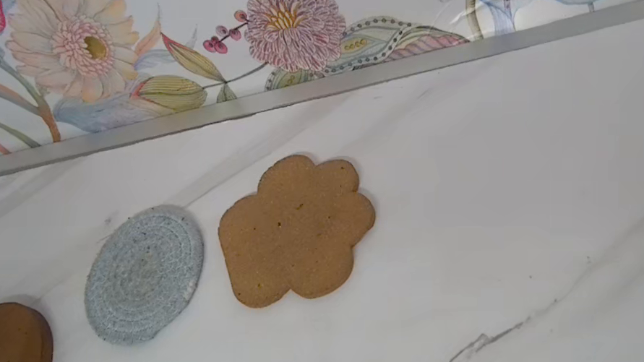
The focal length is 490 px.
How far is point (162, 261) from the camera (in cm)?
38.6
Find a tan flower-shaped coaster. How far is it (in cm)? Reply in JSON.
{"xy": [294, 228], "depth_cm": 36.7}
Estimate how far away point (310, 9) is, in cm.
41.3
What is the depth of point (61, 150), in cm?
51.4
